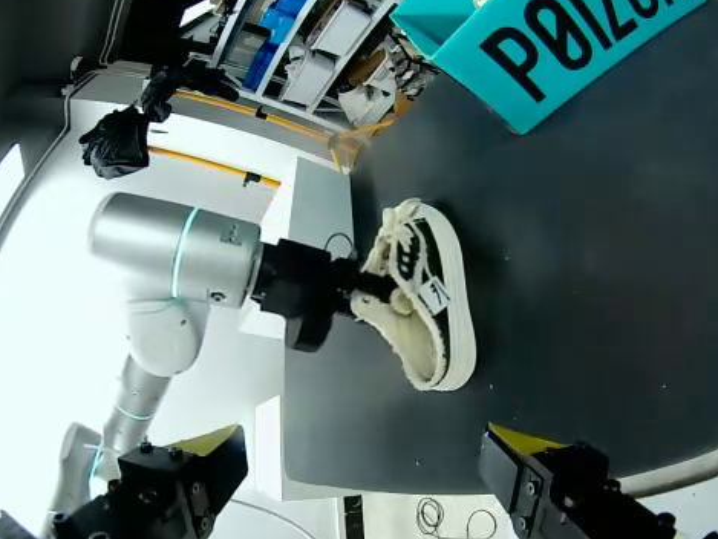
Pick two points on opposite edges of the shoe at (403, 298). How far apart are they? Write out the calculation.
Actual size ≈ 13.0 cm
Opposite edges: (351, 307), (466, 289)
Size in pixels = sqrt((466 - 351)^2 + (307 - 289)^2) = 116 px
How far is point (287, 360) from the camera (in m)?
0.845
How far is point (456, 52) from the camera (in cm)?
22.2
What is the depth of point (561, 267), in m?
0.264
